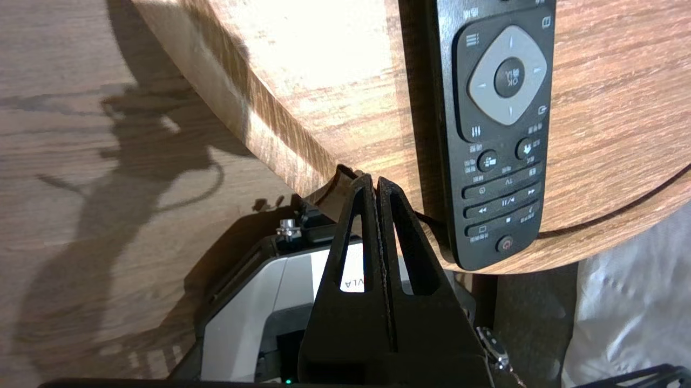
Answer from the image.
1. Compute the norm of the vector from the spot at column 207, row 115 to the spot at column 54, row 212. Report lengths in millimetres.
319 millimetres
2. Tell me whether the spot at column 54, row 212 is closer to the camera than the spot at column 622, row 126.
no
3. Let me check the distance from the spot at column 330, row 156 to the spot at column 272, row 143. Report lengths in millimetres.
23 millimetres
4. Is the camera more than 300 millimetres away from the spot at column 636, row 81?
no
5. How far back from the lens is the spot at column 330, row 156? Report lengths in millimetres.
134 millimetres
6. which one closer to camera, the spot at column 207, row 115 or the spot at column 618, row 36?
the spot at column 618, row 36
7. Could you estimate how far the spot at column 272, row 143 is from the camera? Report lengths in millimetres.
122 millimetres
